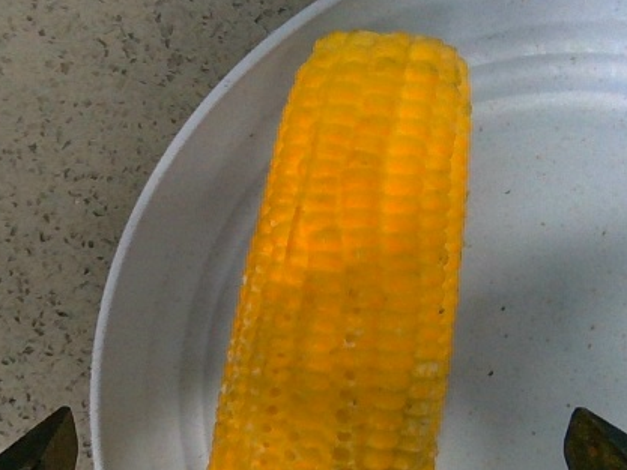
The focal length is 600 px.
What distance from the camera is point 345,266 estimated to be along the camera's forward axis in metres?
0.113

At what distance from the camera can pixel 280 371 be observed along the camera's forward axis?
0.366ft

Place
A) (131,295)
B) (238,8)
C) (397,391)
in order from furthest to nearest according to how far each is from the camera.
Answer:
(238,8), (131,295), (397,391)

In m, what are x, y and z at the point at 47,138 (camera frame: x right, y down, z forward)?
(-0.078, -0.028, 0.172)

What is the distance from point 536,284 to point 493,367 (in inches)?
0.89

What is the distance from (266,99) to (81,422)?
0.112 meters

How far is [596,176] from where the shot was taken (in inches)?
5.80

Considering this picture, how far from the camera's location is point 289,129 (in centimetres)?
12.4

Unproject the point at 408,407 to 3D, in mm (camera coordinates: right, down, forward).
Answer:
(17, 32, 109)

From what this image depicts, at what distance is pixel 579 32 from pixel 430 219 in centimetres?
6.0

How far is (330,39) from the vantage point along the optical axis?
12.4 centimetres

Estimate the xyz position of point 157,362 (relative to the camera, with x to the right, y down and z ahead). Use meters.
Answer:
(-0.040, 0.033, 0.148)

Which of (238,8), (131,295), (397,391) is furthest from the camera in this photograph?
(238,8)

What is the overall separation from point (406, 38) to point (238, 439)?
0.276ft

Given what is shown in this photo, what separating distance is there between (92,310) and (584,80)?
14.1cm

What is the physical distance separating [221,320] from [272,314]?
45 millimetres

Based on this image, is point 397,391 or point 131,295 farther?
point 131,295

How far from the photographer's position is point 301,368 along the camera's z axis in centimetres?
11.0

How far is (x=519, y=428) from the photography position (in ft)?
0.492

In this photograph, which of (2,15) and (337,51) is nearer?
(337,51)

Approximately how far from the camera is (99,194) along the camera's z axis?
17.0cm

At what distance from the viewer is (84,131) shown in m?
0.170

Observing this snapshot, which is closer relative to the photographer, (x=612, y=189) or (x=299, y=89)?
(x=299, y=89)
